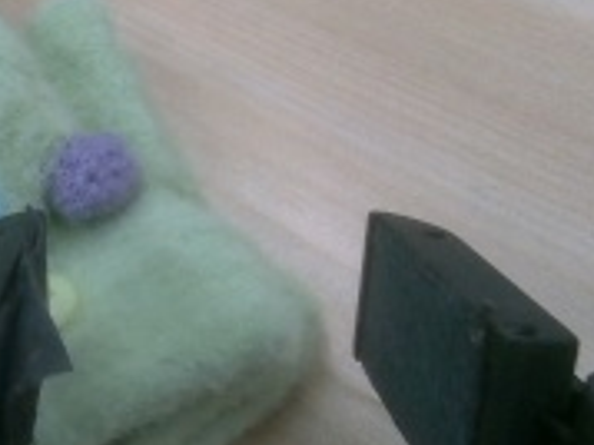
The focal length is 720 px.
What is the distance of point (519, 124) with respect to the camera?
0.524 feet

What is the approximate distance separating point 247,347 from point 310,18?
0.093 metres

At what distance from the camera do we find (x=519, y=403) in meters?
0.075

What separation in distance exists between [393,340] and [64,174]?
0.203ft

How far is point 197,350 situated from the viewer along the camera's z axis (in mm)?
115

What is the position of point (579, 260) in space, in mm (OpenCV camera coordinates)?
(50, 7, 146)

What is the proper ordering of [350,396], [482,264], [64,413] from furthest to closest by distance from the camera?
[350,396], [64,413], [482,264]

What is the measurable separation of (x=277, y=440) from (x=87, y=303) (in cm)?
4.4

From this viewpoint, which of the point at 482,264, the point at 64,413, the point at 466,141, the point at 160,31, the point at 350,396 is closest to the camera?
the point at 482,264

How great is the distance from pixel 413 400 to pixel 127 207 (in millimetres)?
62

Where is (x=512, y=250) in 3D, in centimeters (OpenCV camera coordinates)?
(3.9, 0.5, 14.8)

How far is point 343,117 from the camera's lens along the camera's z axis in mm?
165

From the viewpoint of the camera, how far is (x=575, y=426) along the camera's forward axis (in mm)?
74

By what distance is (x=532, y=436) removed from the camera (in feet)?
0.250

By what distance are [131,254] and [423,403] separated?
0.057m

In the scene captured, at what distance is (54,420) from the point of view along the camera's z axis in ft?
0.351

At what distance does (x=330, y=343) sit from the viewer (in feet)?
0.466

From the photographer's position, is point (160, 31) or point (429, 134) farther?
point (160, 31)

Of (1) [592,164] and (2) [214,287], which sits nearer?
(2) [214,287]

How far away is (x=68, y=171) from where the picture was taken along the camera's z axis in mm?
120

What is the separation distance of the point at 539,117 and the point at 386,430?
71 mm

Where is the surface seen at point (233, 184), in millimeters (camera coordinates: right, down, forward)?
(-14, -8, 160)

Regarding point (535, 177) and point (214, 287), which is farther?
point (535, 177)
